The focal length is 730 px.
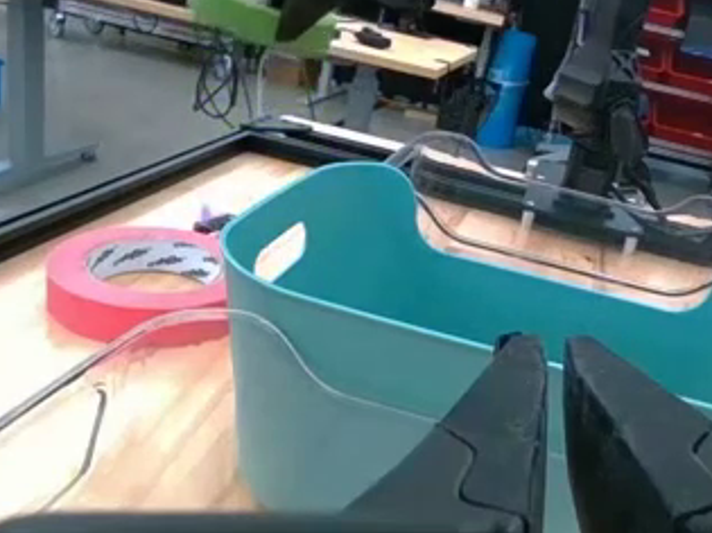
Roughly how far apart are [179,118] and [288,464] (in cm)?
366.0

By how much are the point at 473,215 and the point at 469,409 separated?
671mm

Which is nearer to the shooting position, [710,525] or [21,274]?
[710,525]

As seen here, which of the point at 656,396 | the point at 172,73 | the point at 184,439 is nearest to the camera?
the point at 656,396

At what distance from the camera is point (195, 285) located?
49.4 cm

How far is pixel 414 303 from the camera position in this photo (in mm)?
412

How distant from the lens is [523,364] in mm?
90

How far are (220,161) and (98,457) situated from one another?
0.446m

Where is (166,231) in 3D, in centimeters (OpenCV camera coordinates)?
(-12.7, -2.5, 53.7)

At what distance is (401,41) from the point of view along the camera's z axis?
2251 mm

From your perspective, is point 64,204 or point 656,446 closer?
point 656,446

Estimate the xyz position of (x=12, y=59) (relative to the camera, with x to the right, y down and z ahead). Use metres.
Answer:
(-1.145, -0.707, 2.713)

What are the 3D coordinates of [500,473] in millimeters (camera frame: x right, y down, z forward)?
(13, 18, 64)

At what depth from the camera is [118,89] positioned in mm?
4001

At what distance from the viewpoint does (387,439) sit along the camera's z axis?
245mm

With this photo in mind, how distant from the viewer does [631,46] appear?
2.182 ft

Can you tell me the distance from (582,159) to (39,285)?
1.589 feet

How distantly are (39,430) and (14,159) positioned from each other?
2692mm

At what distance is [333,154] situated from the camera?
0.802 meters

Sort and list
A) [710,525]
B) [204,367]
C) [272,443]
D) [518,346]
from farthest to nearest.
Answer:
[204,367] > [272,443] > [518,346] > [710,525]

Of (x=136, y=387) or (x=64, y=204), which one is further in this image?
(x=64, y=204)

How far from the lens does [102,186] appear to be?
62.8cm

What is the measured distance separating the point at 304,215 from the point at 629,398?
1.032 feet
